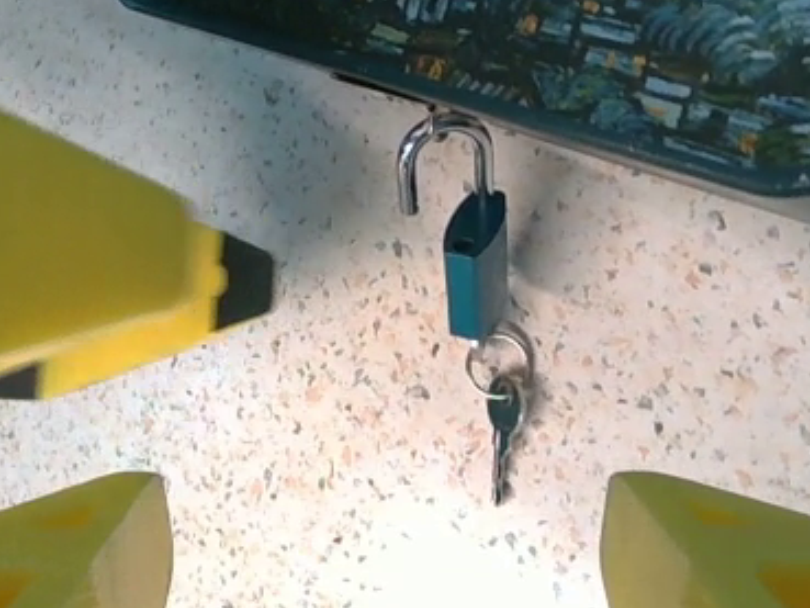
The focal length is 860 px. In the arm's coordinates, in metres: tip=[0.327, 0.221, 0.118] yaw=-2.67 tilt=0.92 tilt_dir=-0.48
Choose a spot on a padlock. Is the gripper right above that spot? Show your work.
Padlock: at (473, 242)
Spot straight below the gripper: (703, 460)
Error right in the image ≈ -0.033 m
Error up in the image ≈ 0.045 m
Image right, in the arm's axes = (cos(yaw), sin(yaw)) = (cos(-2.67), sin(-2.67)) = (-0.891, -0.454)
Image up, in the arm's axes = (-sin(yaw), cos(yaw)) = (0.454, -0.891)
Move = error right * image right + error up * image up = -0.033 * (-0.891, -0.454) + 0.045 * (0.454, -0.891) = (0.050, -0.025) m
New position = tip + move = (0.327, 0.221) + (0.050, -0.025) = (0.377, 0.196) m
Distance to move = sqrt(0.050^2 + (-0.025)^2) = 0.056 m
Lined up (within 0.02 m)? 0.056 >= 0.02, so no
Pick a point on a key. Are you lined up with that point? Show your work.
Key: at (508, 411)
Spot straight below the gripper: (703, 460)
Error right in the image ≈ -0.044 m
Error up in the image ≈ 0.010 m
Image right, in the arm's axes = (cos(yaw), sin(yaw)) = (cos(-2.67), sin(-2.67)) = (-0.891, -0.454)
Image up, in the arm's axes = (-sin(yaw), cos(yaw)) = (0.454, -0.891)
Move = error right * image right + error up * image up = -0.044 * (-0.891, -0.454) + 0.010 * (0.454, -0.891) = (0.044, 0.011) m
New position = tip + move = (0.327, 0.221) + (0.044, 0.011) = (0.371, 0.232) m
Distance to move = sqrt(0.044^2 + 0.011^2) = 0.045 m
Lined up (within 0.02 m)? 0.045 >= 0.02, so no
